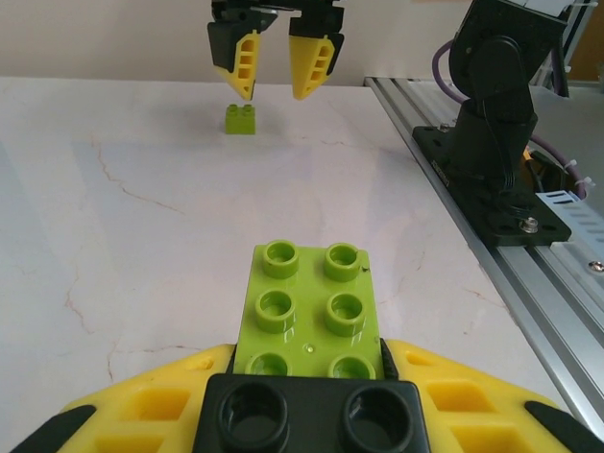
Calculate the distance from the small lime green four-stud brick at (240, 119) to the rail at (529, 274). In centimetres, please. Number only. -> 30.1
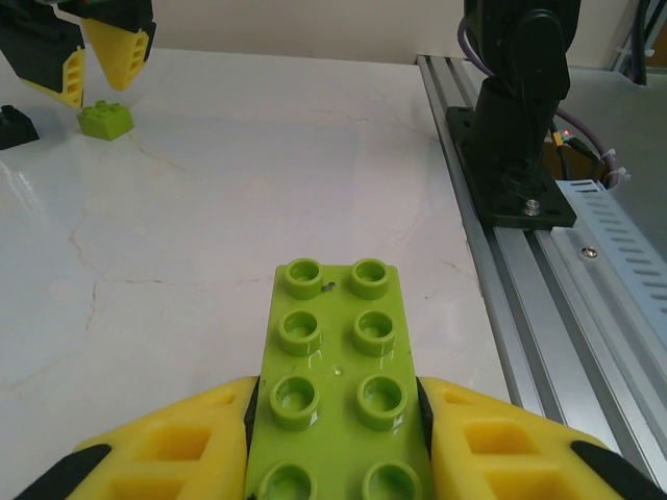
Calculate the distance from the long lime green lego brick at (336, 365) to the aluminium rail at (584, 270). In centimetres, please. Number only. -> 24.8
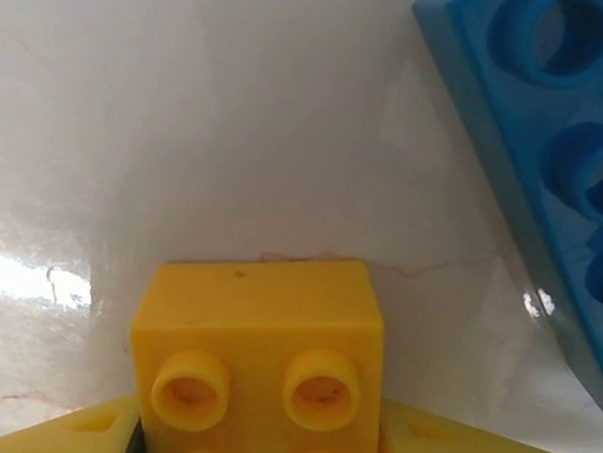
Calculate the distance from the orange brick at (258, 350) to the spot at pixel (3, 361). In centimetres, please. Number only. -> 5.2
